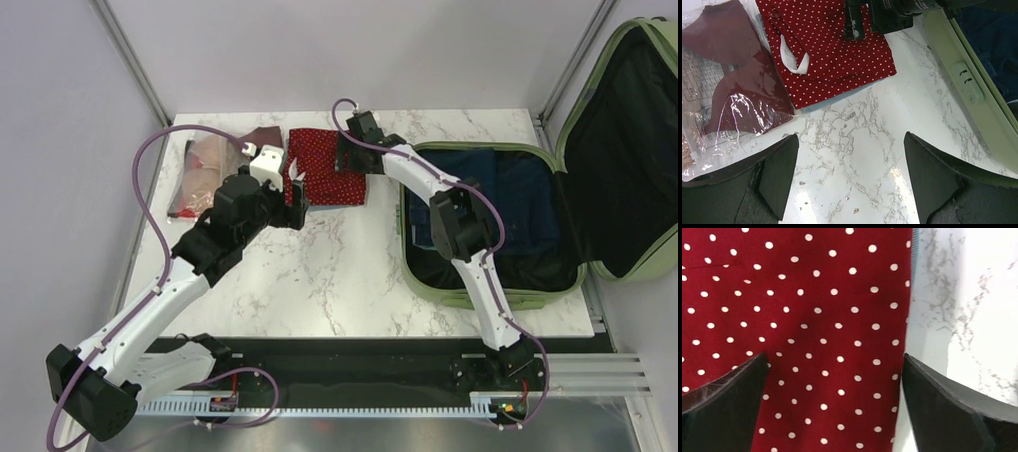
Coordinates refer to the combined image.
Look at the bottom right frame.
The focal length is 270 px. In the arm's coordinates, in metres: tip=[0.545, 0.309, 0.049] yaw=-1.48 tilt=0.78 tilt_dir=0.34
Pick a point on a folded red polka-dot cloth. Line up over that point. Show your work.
Folded red polka-dot cloth: at (768, 260)
Spot straight below the gripper: (832, 361)
Offset right in the image ~ -0.031 m
Offset up in the image ~ 0.054 m
Image right, in the arm's axes = (cos(yaw), sin(yaw)) = (cos(-1.48), sin(-1.48)) = (0.091, -0.996)
Image up, in the arm's axes = (-sin(yaw), cos(yaw)) = (0.996, 0.091)
Move = offset right * image right + offset up * image up = -0.031 * (0.091, -0.996) + 0.054 * (0.996, 0.091) = (0.051, 0.036) m
Target = tip + move = (0.545, 0.309) + (0.051, 0.036) = (0.596, 0.345) m
Distance to move = sqrt(0.051**2 + 0.036**2) = 0.062 m
Already lined up (within 0.02 m)? 0.062 >= 0.02, so no
